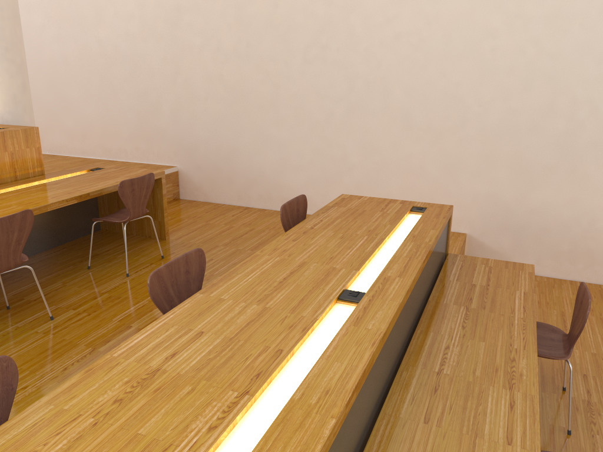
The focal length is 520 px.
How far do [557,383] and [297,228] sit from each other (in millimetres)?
1793

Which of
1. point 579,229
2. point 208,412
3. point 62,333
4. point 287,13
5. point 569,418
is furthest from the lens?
point 287,13

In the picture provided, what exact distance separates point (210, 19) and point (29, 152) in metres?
2.25

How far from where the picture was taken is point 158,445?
1.23m

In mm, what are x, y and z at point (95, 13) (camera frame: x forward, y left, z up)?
(5729, 2258, 2335)

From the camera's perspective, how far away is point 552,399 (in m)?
2.92

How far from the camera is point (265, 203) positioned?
5548 millimetres

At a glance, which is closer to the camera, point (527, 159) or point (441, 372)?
point (441, 372)

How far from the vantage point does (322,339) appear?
1752 mm

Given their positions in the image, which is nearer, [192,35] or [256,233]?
[256,233]

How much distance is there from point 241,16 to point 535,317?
13.0 feet

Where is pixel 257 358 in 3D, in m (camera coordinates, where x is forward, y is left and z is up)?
(1.59, 0.14, -0.41)

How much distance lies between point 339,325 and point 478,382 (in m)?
0.63

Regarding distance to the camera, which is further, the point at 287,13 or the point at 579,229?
the point at 287,13

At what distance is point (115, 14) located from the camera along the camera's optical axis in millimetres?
5635

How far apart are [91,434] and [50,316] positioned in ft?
6.83

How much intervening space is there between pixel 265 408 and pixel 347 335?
436 mm

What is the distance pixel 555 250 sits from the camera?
4.56m

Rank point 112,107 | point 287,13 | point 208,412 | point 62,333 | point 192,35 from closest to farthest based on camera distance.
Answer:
point 208,412 < point 62,333 < point 287,13 < point 192,35 < point 112,107

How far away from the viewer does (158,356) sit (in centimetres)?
160

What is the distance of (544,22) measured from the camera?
4137mm

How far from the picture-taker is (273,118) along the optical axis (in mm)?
5254

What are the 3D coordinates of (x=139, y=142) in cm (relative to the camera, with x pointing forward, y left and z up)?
(597, 185, 96)
